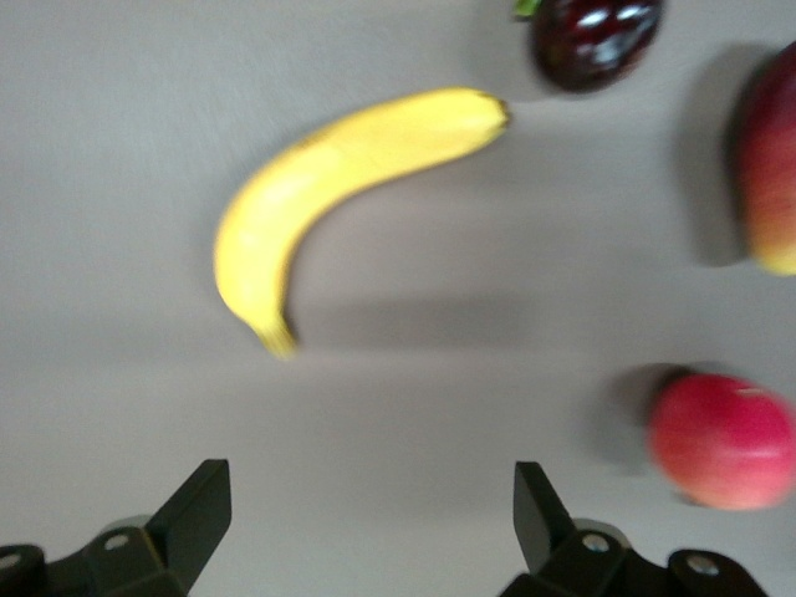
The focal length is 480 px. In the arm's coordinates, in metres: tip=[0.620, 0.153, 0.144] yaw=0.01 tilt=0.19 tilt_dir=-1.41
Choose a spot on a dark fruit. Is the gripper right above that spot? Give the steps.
Dark fruit: pixel (587, 42)
Going straight down, the gripper lands at: (378, 338)
Offset right in the picture ~ 0.101 m
Offset up in the picture ~ 0.157 m
Picture right, in the arm's axes = (cos(yaw), sin(yaw)) = (cos(0.01), sin(0.01)) = (1.000, 0.010)
Picture up, in the arm's axes = (-sin(yaw), cos(yaw)) = (-0.010, 1.000)
Move = offset right * picture right + offset up * picture up = 0.101 * (1.000, 0.010) + 0.157 * (-0.010, 1.000) = (0.099, 0.158) m
Target = tip + move = (0.620, 0.153) + (0.099, 0.158) = (0.719, 0.311) m
Distance to move = sqrt(0.099**2 + 0.158**2) = 0.186 m
Lined up (within 0.02 m)? 0.186 >= 0.02, so no
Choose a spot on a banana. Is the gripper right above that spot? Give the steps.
Banana: pixel (379, 143)
Going straight down, the gripper lands at: (378, 338)
Offset right in the picture ~ 0.006 m
Offset up in the picture ~ 0.116 m
Picture right, in the arm's axes = (cos(yaw), sin(yaw)) = (cos(0.01), sin(0.01)) = (1.000, 0.010)
Picture up, in the arm's axes = (-sin(yaw), cos(yaw)) = (-0.010, 1.000)
Move = offset right * picture right + offset up * picture up = 0.006 * (1.000, 0.010) + 0.116 * (-0.010, 1.000) = (0.005, 0.116) m
Target = tip + move = (0.620, 0.153) + (0.005, 0.116) = (0.625, 0.269) m
Distance to move = sqrt(0.005**2 + 0.116**2) = 0.116 m
Lined up (within 0.02 m)? 0.116 >= 0.02, so no
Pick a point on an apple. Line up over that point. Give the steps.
Apple: pixel (723, 432)
Going straight down, the gripper lands at: (378, 338)
Offset right in the picture ~ 0.191 m
Offset up in the picture ~ -0.041 m
Picture right, in the arm's axes = (cos(yaw), sin(yaw)) = (cos(0.01), sin(0.01)) = (1.000, 0.010)
Picture up, in the arm's axes = (-sin(yaw), cos(yaw)) = (-0.010, 1.000)
Move = offset right * picture right + offset up * picture up = 0.191 * (1.000, 0.010) + (-0.041) * (-0.010, 1.000) = (0.191, -0.039) m
Target = tip + move = (0.620, 0.153) + (0.191, -0.039) = (0.811, 0.114) m
Distance to move = sqrt(0.191**2 + (-0.039)**2) = 0.195 m
Already lined up (within 0.02 m)? 0.195 >= 0.02, so no
